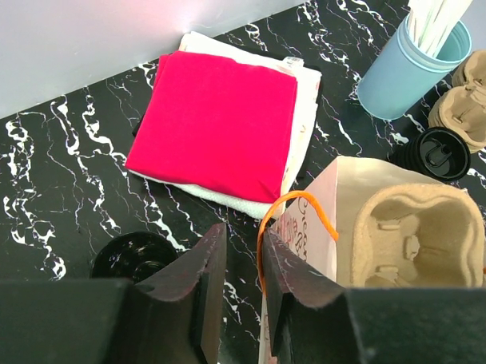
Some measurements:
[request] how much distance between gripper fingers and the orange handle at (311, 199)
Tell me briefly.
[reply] Approximately 12.3 cm.
